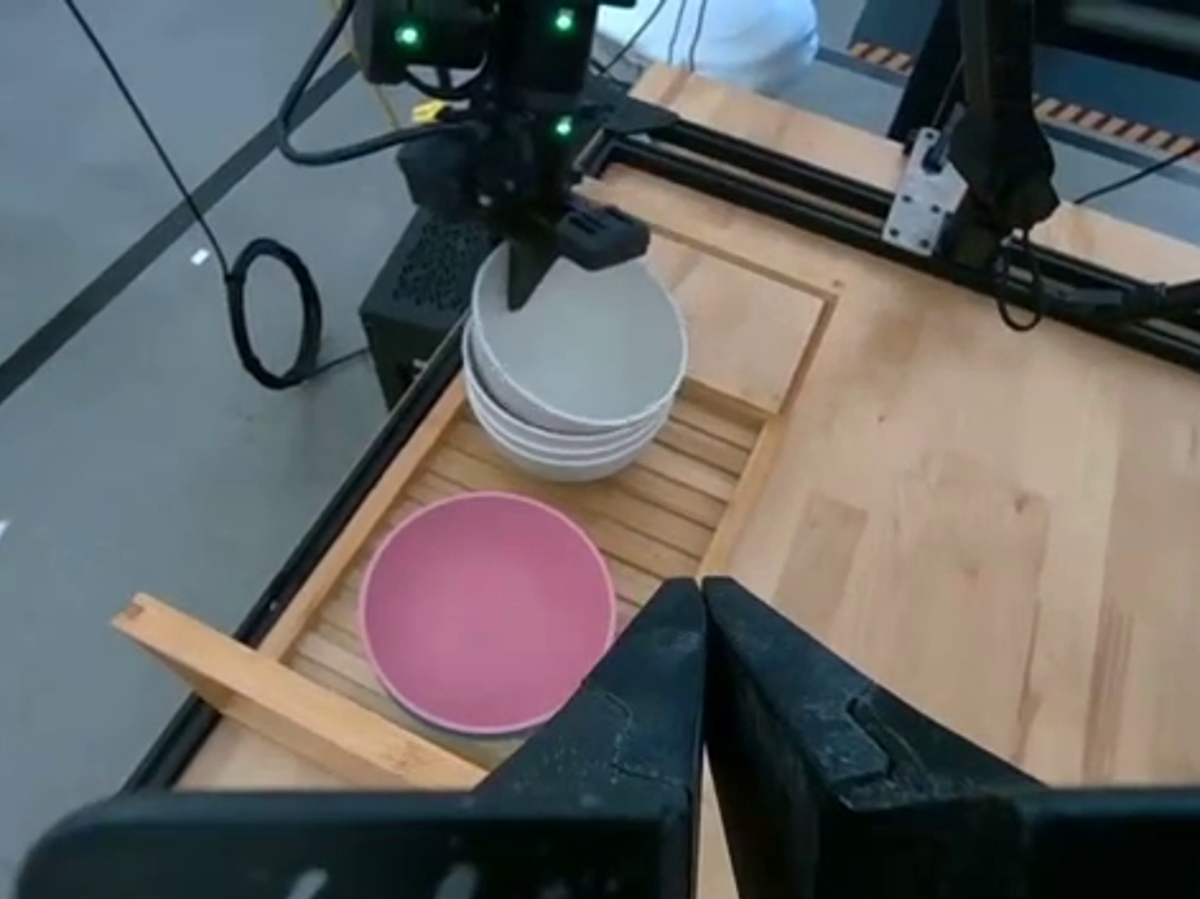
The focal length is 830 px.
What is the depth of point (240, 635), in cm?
53.6
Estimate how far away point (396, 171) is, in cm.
199.7
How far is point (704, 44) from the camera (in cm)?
136.4
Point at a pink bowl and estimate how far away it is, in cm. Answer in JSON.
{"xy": [487, 594], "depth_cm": 53.2}
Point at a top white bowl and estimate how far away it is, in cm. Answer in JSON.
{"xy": [584, 365], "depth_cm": 60.0}
